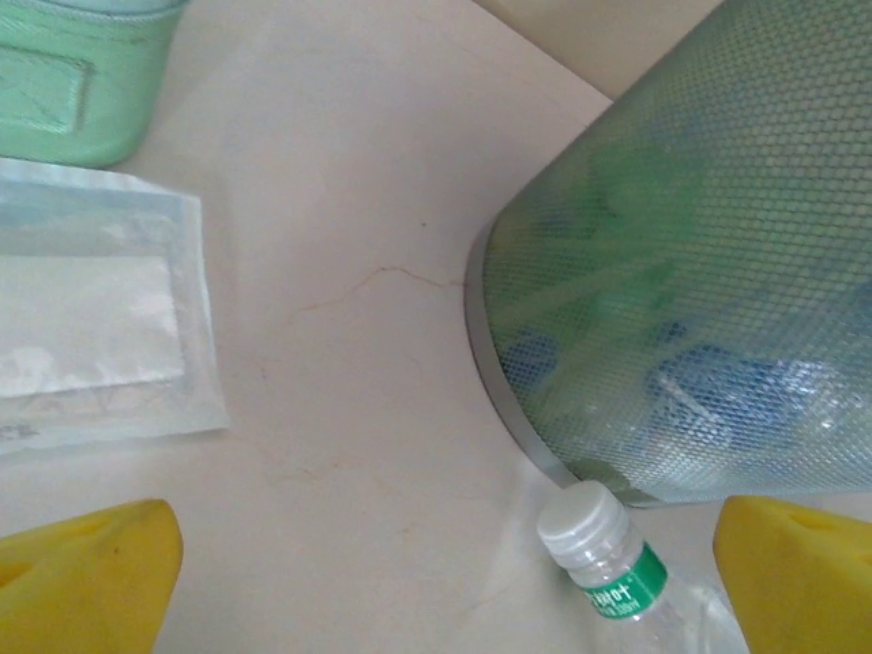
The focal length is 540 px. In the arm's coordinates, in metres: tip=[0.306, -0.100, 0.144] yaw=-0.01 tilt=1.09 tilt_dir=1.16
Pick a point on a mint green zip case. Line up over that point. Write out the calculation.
Mint green zip case: pixel (83, 61)
Where the gripper would land: (229, 574)
Offset right in the image ≈ -0.086 m
Offset up in the image ≈ 0.135 m
Image right, in the arm's axes = (cos(yaw), sin(yaw)) = (cos(-0.01), sin(-0.01)) = (1.000, -0.010)
Image up, in the arm's axes = (-sin(yaw), cos(yaw)) = (0.010, 1.000)
Move = offset right · image right + offset up · image up = -0.086 · (1.000, -0.010) + 0.135 · (0.010, 1.000) = (-0.085, 0.136) m
Goal = tip + move = (0.306, -0.100) + (-0.085, 0.136) = (0.221, 0.036) m
Length of the move = √((-0.085)² + 0.136²) = 0.160 m
Lined up before moving (within 0.02 m)? 0.160 ≥ 0.02, so no
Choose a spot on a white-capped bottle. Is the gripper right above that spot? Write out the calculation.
White-capped bottle: pixel (656, 612)
Where the gripper would land: (229, 574)
Offset right in the image ≈ 0.176 m
Offset up in the image ≈ -0.012 m
Image right, in the arm's axes = (cos(yaw), sin(yaw)) = (cos(-0.01), sin(-0.01)) = (1.000, -0.010)
Image up, in the arm's axes = (-sin(yaw), cos(yaw)) = (0.010, 1.000)
Move = offset right · image right + offset up · image up = 0.176 · (1.000, -0.010) + (-0.012) · (0.010, 1.000) = (0.176, -0.014) m
Goal = tip + move = (0.306, -0.100) + (0.176, -0.014) = (0.482, -0.114) m
Length of the move = √(0.176² + (-0.014)²) = 0.177 m
Lined up (within 0.02 m)? 0.177 ≥ 0.02, so no
